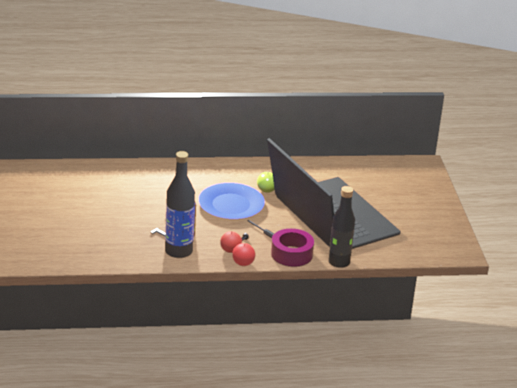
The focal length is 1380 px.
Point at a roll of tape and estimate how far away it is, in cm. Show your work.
Location: (292, 254)
Edge pixels: (271, 247), (313, 247)
Size in the image = 313 - 271 = 42 px
Actual size: about 11.0 cm
Distance from the camera = focal length * actual size / size in the image = 1380 * 11.0 / 42 = 361.4 cm
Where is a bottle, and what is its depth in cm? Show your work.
Location: (342, 231)
Edge pixels: (332, 225), (354, 228)
Size in the image = sqrt((354 - 332)^2 + (228 - 225)^2) = 22 px
Actual size: about 5.7 cm
Distance from the camera = focal length * actual size / size in the image = 1380 * 5.7 / 22 = 357.5 cm
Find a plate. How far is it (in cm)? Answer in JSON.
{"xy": [231, 200], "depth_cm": 393.6}
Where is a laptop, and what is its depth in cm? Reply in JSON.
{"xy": [320, 201], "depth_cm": 369.5}
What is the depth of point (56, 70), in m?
6.023
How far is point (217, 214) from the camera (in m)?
3.854
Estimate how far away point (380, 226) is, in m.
3.855
